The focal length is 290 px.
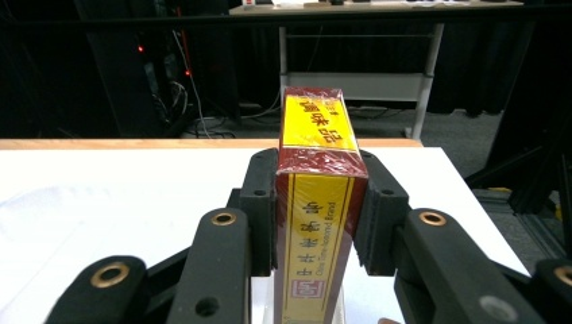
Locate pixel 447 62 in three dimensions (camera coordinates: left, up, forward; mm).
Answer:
(-1028, 629, 1853)

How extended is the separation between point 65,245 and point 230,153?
236 millimetres

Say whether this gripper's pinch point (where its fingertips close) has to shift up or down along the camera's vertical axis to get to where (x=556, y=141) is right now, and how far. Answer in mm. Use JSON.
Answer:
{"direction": "up", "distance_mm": 77}

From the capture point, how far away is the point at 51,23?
106.2cm

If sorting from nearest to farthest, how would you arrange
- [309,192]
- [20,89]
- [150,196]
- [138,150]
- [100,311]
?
[100,311], [309,192], [150,196], [138,150], [20,89]

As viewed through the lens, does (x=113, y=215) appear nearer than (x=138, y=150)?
Yes

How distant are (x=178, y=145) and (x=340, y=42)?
1.387 meters

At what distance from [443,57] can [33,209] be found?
211.8cm

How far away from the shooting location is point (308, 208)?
0.084m

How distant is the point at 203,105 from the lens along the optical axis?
2032 mm

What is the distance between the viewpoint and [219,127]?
1.933m

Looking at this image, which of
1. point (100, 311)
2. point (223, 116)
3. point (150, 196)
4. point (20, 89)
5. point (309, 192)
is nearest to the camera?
point (100, 311)

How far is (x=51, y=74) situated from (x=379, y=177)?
5.539 ft

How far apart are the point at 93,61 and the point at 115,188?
1392 millimetres

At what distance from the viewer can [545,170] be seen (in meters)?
1.068

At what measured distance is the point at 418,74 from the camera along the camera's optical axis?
63.23 inches

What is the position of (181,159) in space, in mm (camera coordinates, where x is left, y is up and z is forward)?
(147, 2, 413)

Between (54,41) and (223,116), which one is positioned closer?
(54,41)

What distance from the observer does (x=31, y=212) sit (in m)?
0.220

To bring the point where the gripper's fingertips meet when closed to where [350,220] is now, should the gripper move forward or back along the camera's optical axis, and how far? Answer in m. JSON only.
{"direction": "back", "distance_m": 0.026}

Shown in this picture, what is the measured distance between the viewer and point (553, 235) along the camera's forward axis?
1096 millimetres

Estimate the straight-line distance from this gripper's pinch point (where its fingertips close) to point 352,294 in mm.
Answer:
163

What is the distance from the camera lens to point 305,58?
167.1 cm

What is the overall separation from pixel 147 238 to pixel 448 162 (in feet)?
1.169

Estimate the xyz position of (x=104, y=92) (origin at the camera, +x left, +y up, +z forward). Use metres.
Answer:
(0.864, 0.330, 1.391)

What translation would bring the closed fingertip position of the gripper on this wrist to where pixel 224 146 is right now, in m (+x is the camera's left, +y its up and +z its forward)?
(0.102, 0.030, 0.339)
